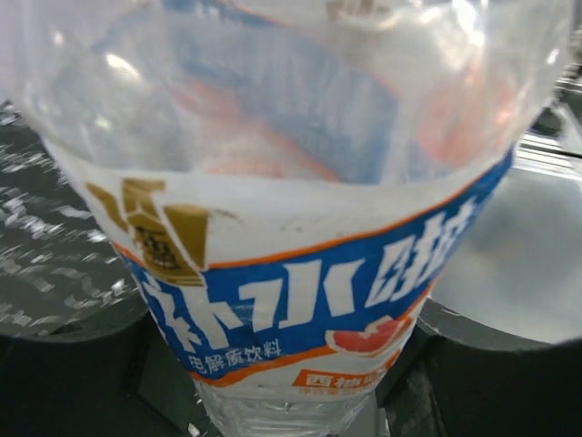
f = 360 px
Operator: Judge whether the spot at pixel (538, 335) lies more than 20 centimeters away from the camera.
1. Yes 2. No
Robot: 1
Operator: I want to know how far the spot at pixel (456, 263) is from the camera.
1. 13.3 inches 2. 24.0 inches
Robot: 2
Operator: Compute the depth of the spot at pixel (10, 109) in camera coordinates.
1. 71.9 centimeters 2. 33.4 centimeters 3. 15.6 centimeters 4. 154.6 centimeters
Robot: 1
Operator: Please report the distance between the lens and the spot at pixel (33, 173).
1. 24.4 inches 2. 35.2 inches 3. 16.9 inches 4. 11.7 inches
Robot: 1
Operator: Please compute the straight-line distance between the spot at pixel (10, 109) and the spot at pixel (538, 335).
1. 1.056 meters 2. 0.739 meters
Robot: 1
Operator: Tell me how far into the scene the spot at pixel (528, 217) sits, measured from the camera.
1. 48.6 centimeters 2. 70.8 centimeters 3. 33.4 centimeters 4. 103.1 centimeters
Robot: 2
